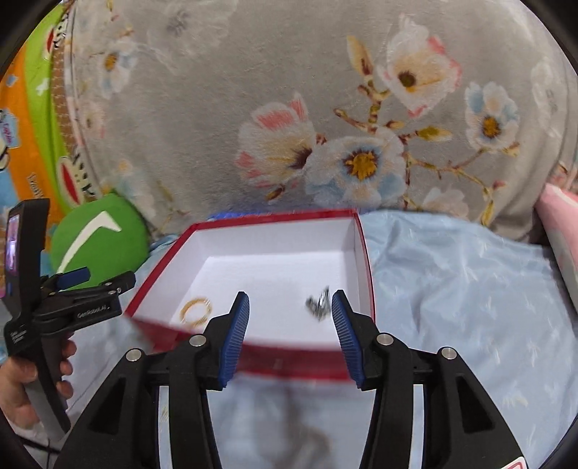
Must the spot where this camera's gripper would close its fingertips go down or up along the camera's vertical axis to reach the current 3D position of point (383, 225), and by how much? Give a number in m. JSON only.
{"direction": "up", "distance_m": 0.071}

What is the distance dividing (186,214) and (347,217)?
1.363 feet

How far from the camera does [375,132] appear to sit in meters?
0.357

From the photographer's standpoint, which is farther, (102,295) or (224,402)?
(224,402)

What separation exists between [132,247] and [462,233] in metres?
0.812

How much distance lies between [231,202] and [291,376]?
16.37 inches

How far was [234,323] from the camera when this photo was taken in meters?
0.090

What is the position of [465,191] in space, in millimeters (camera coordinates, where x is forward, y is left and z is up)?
(380, -390, 115)

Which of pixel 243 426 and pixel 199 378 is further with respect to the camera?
pixel 243 426

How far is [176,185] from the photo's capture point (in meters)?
0.493

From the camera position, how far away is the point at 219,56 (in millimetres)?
290

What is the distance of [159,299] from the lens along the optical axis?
0.323 metres

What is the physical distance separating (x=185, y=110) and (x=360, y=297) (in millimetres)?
482

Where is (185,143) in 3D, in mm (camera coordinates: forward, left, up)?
(423, 231, 219)

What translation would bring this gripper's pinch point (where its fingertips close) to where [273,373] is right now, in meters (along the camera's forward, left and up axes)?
(0.108, 0.022, -0.121)

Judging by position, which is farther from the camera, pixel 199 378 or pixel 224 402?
pixel 224 402

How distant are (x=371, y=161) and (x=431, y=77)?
218 millimetres

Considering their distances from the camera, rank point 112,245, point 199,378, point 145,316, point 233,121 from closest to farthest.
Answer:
point 199,378
point 145,316
point 233,121
point 112,245

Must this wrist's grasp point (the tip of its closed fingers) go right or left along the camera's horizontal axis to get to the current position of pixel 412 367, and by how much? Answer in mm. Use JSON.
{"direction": "right", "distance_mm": 40}

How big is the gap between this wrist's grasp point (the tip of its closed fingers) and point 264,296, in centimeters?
24.0

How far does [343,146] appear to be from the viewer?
0.391 metres

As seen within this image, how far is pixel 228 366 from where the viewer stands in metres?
0.072

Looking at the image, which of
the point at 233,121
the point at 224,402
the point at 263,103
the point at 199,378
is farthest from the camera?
the point at 233,121

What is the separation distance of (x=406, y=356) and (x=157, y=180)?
0.603 meters

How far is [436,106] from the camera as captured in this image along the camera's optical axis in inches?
11.44

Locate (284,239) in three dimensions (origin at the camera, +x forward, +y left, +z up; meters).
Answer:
(0.419, 0.011, 0.005)

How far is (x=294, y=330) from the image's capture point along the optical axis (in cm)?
29.9
